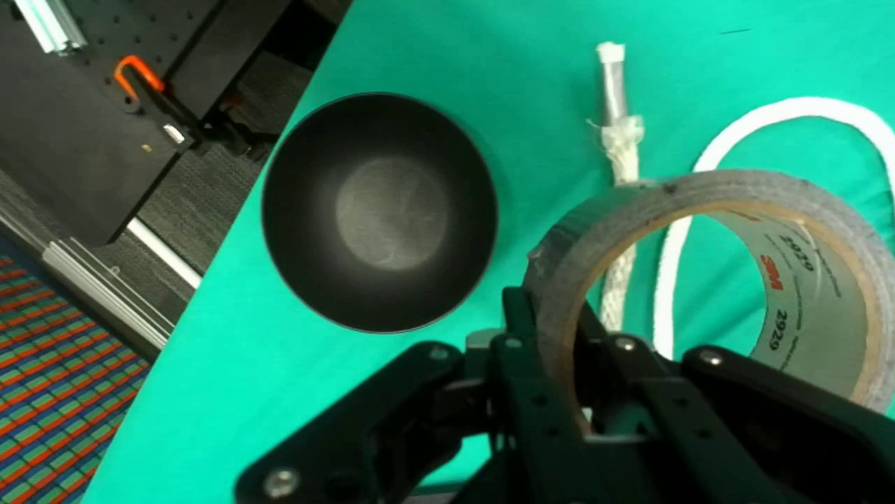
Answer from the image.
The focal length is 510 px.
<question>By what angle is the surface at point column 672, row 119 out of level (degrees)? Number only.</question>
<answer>0</answer>
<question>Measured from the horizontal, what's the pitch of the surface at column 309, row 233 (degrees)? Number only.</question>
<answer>65</answer>
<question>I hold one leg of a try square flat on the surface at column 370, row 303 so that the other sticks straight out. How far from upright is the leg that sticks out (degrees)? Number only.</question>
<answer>71</answer>
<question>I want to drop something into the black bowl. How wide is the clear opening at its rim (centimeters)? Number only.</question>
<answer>15.9</answer>
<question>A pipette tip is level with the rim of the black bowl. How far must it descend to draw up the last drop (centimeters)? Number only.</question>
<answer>6.1</answer>
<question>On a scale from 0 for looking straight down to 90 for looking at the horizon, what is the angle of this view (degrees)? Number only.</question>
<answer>10</answer>
